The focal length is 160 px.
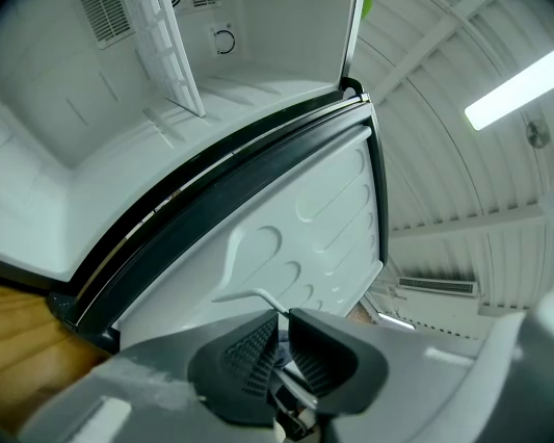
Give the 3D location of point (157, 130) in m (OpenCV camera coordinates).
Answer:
(-0.130, -0.101, 0.137)

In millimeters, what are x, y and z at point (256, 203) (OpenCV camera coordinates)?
(-17, -15, 129)

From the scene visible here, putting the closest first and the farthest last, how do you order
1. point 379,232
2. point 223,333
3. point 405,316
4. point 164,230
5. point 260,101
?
point 223,333 → point 164,230 → point 260,101 → point 379,232 → point 405,316

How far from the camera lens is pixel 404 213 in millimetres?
1926

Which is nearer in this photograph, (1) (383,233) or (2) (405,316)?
(1) (383,233)

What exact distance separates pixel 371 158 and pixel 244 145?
20.1cm

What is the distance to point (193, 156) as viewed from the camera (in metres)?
0.129

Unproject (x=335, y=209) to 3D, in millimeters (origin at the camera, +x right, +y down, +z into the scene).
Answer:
(81, -17, 212)

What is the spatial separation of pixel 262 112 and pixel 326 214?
14.5 cm

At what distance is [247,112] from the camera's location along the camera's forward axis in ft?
0.465

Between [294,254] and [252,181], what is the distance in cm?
10.7

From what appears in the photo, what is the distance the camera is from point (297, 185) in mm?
141

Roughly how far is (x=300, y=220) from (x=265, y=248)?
0.171ft

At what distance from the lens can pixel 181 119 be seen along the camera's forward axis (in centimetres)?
14.1

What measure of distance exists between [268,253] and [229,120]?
5.62 inches

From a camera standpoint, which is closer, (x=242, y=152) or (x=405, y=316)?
(x=242, y=152)

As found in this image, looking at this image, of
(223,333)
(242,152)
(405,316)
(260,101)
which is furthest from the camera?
(405,316)

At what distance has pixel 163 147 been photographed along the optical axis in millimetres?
124

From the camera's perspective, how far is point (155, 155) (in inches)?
4.72

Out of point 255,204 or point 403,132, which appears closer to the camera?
point 255,204

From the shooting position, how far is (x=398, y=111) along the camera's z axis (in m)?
1.223

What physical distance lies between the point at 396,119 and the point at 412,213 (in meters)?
1.288

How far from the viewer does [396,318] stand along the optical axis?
10.171 ft
